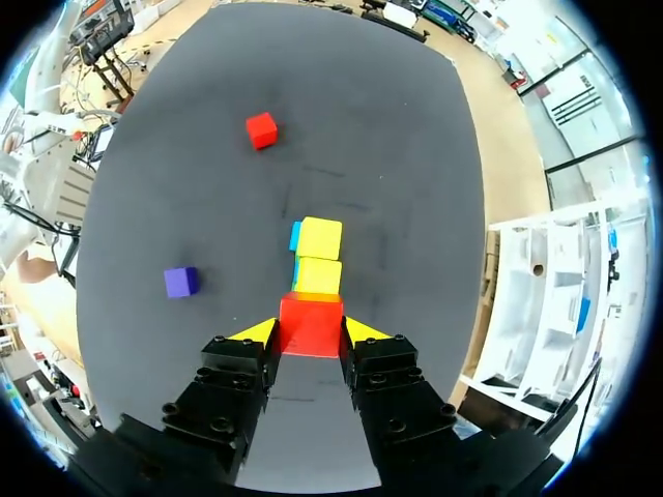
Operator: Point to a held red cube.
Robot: (312, 312)
